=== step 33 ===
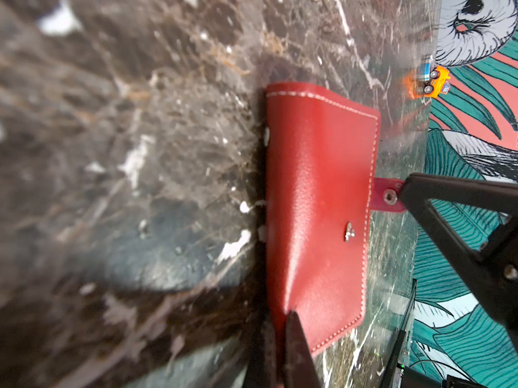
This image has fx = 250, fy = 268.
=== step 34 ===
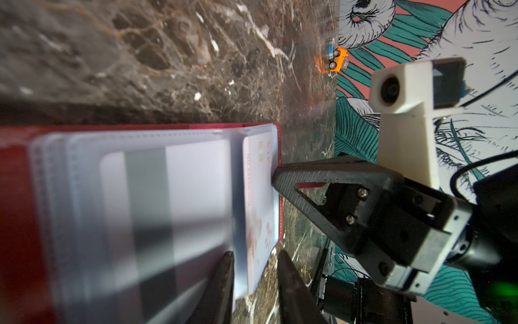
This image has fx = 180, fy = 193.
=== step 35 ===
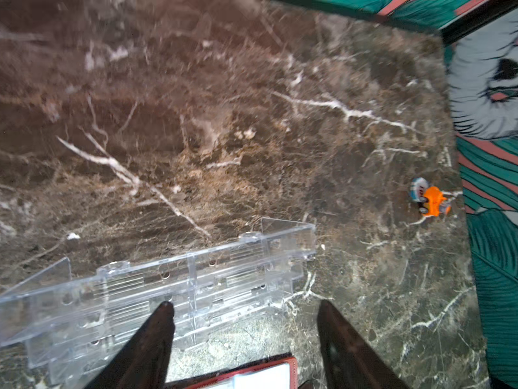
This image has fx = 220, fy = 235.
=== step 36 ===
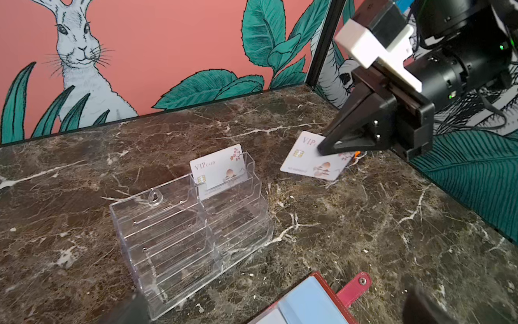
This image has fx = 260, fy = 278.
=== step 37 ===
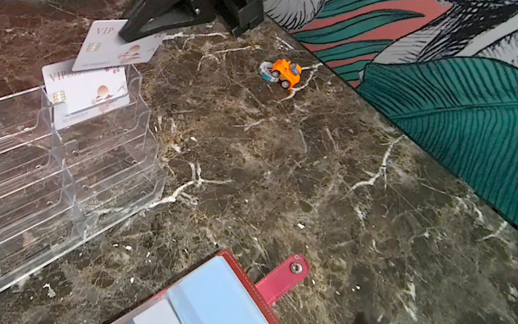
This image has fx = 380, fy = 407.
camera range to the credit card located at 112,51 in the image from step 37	0.295 meters
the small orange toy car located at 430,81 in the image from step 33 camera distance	0.380 meters
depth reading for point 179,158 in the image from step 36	0.523 meters
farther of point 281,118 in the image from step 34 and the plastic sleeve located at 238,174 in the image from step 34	Point 281,118 in the image from step 34
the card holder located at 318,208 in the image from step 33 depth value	0.094 meters
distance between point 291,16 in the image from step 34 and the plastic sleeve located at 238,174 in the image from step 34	0.174 meters
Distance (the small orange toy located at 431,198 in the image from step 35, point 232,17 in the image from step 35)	0.400 meters
